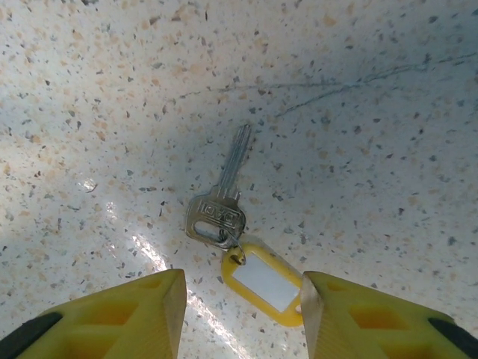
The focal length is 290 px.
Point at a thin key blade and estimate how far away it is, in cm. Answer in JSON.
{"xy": [240, 147], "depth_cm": 12.2}
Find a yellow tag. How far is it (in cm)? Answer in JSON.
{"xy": [266, 282], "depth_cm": 12.7}
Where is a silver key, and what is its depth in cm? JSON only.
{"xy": [214, 220], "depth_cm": 12.3}
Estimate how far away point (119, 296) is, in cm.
7.2
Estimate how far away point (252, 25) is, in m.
0.116
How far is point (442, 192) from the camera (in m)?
0.126
